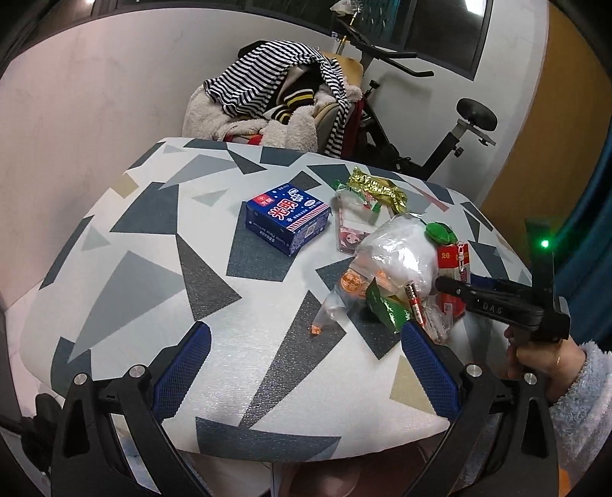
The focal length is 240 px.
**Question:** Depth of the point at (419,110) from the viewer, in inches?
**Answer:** 40.7 inches.

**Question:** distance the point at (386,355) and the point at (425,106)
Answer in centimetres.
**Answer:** 135.5 centimetres

